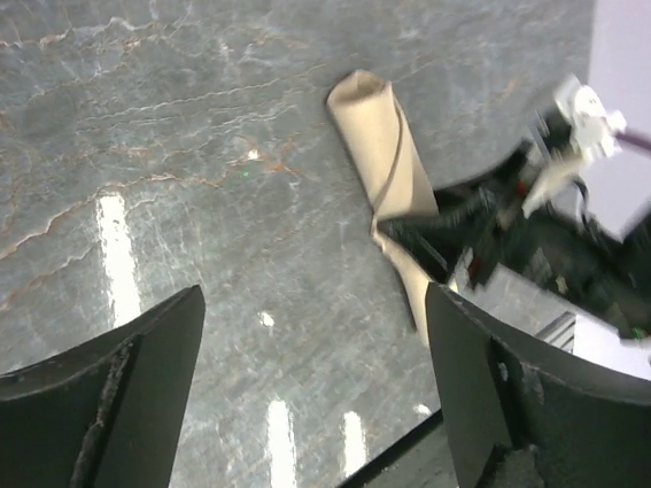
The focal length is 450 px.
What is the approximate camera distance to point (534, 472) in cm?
7.5

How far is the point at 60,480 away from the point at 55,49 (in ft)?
0.70

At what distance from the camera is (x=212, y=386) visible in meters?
0.31

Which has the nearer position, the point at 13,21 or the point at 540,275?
the point at 13,21

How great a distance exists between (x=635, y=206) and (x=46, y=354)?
81.3 cm

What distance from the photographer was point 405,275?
1.368ft

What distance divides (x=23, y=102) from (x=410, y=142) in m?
0.26

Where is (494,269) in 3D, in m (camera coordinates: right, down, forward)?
(0.122, 0.018, 0.328)

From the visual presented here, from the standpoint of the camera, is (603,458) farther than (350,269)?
No

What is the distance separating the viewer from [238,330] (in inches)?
12.35

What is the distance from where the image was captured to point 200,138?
272 millimetres

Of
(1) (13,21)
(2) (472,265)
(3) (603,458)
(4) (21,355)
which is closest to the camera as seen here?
(3) (603,458)

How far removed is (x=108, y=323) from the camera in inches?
9.88

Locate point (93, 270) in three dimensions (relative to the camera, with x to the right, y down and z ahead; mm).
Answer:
(-126, 14, 241)

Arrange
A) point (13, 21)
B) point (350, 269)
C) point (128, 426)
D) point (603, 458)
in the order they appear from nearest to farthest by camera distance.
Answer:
point (603, 458)
point (128, 426)
point (13, 21)
point (350, 269)

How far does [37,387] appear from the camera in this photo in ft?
0.22

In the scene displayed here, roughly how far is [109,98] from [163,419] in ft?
0.61

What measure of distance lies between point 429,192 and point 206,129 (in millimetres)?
194

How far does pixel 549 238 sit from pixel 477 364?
0.24 metres

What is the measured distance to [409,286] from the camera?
42.6 centimetres

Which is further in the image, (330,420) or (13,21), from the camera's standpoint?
(330,420)

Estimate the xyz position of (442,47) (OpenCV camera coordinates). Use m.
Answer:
(0.112, -0.188, 0.427)

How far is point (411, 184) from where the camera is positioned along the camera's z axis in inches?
14.38
